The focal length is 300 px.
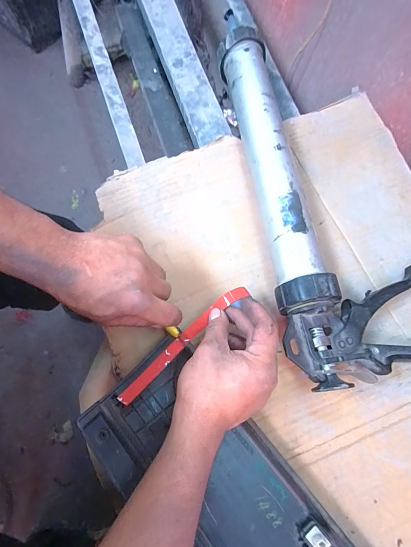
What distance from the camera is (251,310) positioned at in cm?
29.4

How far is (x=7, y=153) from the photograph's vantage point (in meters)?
0.868

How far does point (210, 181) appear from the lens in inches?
16.95

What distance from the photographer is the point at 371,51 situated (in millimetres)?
511

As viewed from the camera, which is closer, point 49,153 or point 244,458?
point 244,458

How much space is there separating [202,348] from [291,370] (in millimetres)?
129

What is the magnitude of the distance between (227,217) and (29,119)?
0.863 metres

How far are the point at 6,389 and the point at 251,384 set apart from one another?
2.062ft

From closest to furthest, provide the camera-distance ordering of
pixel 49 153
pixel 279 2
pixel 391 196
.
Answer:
pixel 391 196 < pixel 279 2 < pixel 49 153

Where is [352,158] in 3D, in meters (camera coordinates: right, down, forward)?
(0.203, -0.153, 0.466)

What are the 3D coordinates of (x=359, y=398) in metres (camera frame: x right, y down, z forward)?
(0.169, 0.142, 0.327)

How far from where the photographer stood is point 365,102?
50.7 centimetres

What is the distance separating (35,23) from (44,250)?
114.0cm

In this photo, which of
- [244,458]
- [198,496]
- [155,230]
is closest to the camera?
[198,496]

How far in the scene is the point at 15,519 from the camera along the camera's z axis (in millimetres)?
492

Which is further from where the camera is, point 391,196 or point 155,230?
point 391,196

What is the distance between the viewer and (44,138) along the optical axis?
92.2 centimetres

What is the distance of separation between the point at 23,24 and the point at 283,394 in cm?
128.8

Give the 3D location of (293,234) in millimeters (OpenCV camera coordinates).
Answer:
(94, -38, 344)

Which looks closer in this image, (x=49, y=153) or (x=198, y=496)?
(x=198, y=496)

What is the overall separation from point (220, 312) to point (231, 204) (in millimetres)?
170

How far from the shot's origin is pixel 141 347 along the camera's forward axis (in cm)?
34.6

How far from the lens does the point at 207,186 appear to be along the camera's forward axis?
428 mm
